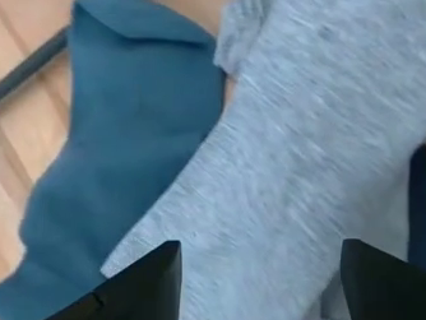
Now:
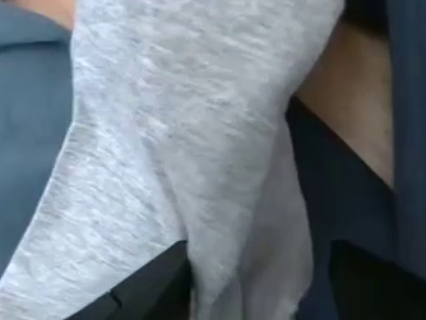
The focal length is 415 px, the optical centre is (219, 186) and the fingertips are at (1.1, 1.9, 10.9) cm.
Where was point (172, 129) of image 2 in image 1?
[327, 154]
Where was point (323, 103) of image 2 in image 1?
out of view
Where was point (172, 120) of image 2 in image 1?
[329, 148]
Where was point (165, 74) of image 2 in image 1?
[332, 114]
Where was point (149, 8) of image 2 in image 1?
[329, 60]
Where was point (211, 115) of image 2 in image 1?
[362, 153]
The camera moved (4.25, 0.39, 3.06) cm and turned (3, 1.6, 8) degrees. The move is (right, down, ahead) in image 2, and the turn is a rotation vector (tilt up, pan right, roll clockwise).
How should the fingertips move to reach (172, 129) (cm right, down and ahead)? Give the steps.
Match in image 1: (327, 154)
Lens distortion: small
Without the rotation = (327, 154) rotated by (-3, -1.6, -8) degrees = (310, 162)
Shift in x = 310 - 172 = 138 px
Pixels from centre = 310 - 219 = 91 px
Depth = (focal length · move right - pixels from centre · move ahead) / shift = (415 · 4.25 - 91 · 3.06) / 138 = (1763.75 - 278.46) / 138 = 1485.29 / 138 = 10.8 cm
Right of the camera = (x - centre x) · depth / focal length = (172 - 219) · 10.8 / 415 = -1.2 cm
Down from the camera = (y - centre y) · depth / focal length = (129 - 186) · 10.8 / 415 = -1.5 cm
Offset = (right, down, depth) - fingertips = (-1.2, -1.5, 10.8) - (1.1, 1.9, 10.9) = (-2.3, -3.4, -0.1) cm
Between the fingers? no
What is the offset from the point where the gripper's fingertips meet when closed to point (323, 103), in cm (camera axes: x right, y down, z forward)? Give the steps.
Match in image 1: out of view, so can't triangulate
Depth ≈ 13.5 cm
Right of the camera = (x - centre x) · depth / focal length = (323 - 219) · 13.5 / 415 = 3.4 cm
Down from the camera = (y - centre y) · depth / focal length = (103 - 186) · 13.5 / 415 = -2.7 cm
Offset = (right, down, depth) - fingertips = (3.4, -2.7, 13.5) - (1.1, 1.9, 10.9) = (2.3, -4.6, 2.6) cm
Between the fingers? no
